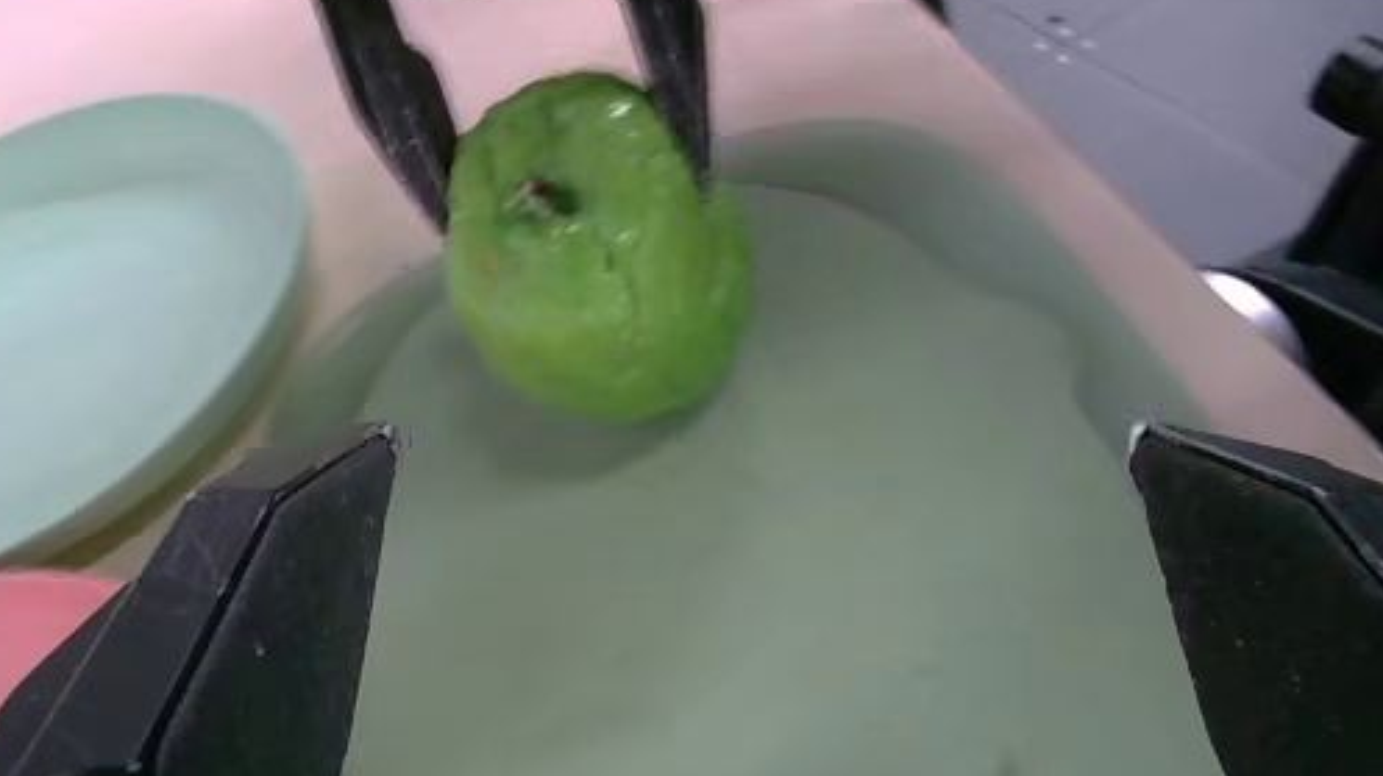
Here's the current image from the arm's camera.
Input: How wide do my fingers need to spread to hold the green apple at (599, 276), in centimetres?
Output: 6.6 centimetres
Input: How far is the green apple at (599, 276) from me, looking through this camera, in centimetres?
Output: 21.6 centimetres
